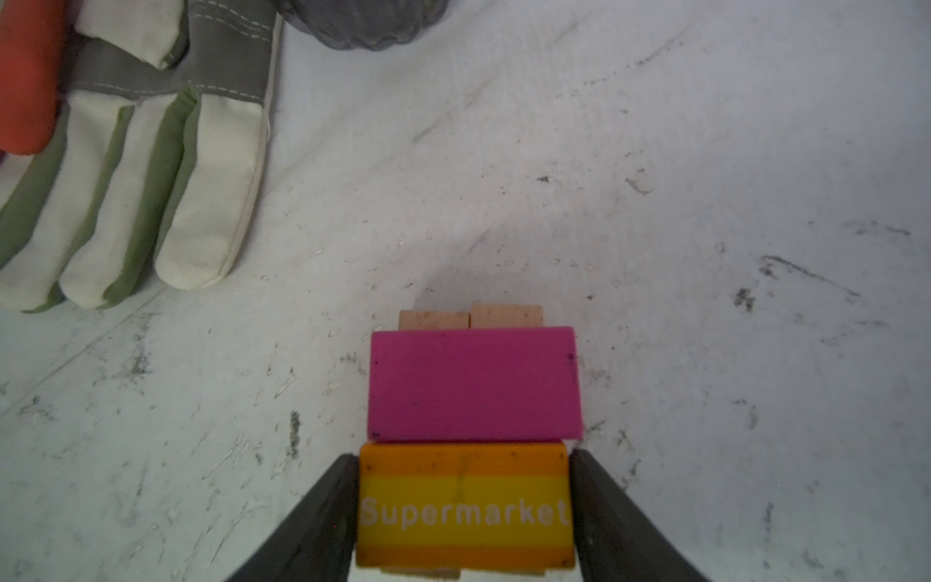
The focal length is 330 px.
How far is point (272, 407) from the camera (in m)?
0.125
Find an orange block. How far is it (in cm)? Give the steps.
Pixel: (457, 506)
Opposite edges: (359, 507), (570, 506)
Span in pixels = √((570 − 359)² + (507 − 506)²) = 211 px
Physical span ≈ 5.6 cm
Distance from the camera = focal length × physical span ÷ span in pixels = 330 × 5.6 ÷ 211 = 8.8 cm
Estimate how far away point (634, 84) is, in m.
0.142
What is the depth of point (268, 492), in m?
0.119
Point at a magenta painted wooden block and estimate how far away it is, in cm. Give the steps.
Pixel: (460, 384)
Opposite edges: (370, 388), (578, 383)
Span in pixels = √((578 − 370)² + (388 − 383)²) = 208 px
Physical span ≈ 5.9 cm
Distance from the camera = focal length × physical span ÷ span in pixels = 330 × 5.9 ÷ 208 = 9.4 cm
